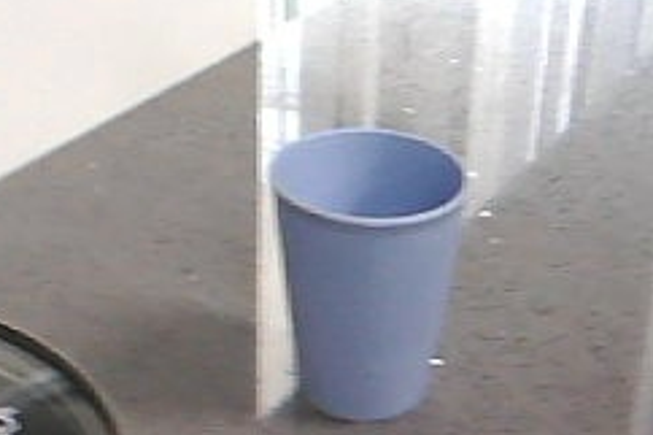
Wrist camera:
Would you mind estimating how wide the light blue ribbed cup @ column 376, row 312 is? 68 mm
